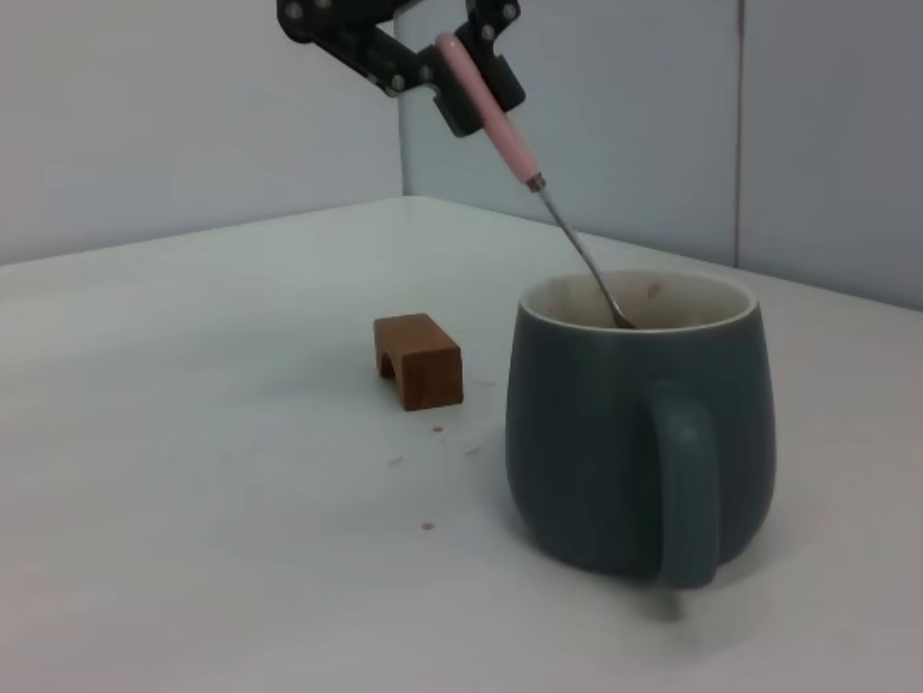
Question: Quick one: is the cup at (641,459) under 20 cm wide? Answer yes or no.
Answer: yes

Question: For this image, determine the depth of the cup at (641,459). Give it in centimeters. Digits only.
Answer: 32.1

